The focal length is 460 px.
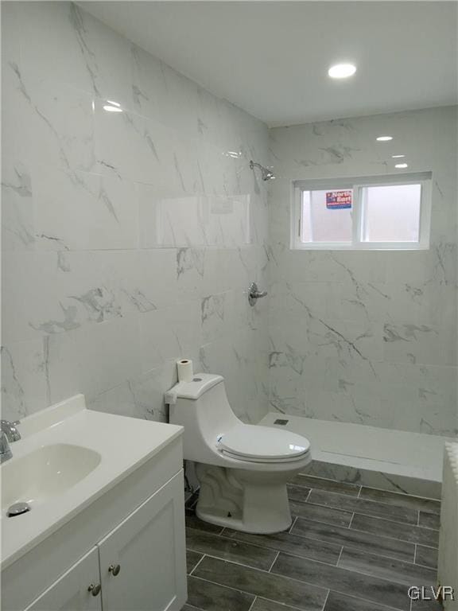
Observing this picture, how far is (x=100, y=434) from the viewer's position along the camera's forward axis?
5.25 ft

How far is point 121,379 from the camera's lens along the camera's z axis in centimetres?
204

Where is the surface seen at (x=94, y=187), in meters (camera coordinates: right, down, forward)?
(-0.54, -0.47, 1.83)

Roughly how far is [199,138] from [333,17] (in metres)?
0.97

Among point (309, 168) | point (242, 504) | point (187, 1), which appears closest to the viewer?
point (187, 1)

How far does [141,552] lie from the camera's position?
1479mm

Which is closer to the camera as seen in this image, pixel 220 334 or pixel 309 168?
pixel 220 334

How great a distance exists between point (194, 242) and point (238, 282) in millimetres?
623

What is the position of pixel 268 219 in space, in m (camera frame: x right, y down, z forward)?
(0.31, -0.67, 3.59)

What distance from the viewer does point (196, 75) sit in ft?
7.94

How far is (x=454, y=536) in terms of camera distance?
62.7 inches

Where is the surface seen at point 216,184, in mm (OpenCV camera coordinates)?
(-75, -735, 2770)

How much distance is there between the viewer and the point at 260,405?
3584mm

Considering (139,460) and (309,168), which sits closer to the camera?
(139,460)

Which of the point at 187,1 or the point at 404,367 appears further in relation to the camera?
the point at 404,367

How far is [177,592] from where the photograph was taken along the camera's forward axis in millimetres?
1724

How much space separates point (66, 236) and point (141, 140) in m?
0.67

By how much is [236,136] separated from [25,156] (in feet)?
5.73

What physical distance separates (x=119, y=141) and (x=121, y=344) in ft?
2.88

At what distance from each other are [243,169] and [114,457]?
2231 millimetres

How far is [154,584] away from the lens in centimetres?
156

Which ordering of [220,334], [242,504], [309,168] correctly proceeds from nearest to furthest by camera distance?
[242,504]
[220,334]
[309,168]

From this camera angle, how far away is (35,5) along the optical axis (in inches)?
60.7
